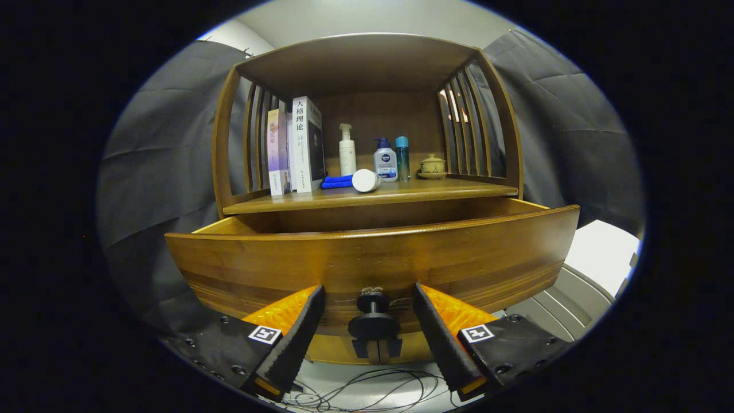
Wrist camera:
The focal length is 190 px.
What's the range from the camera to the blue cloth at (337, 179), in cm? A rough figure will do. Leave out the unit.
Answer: 43
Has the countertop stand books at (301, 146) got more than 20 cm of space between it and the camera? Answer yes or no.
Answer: yes
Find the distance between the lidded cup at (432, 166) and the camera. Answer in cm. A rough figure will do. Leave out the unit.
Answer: 49
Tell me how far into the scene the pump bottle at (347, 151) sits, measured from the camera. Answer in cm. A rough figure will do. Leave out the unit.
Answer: 46
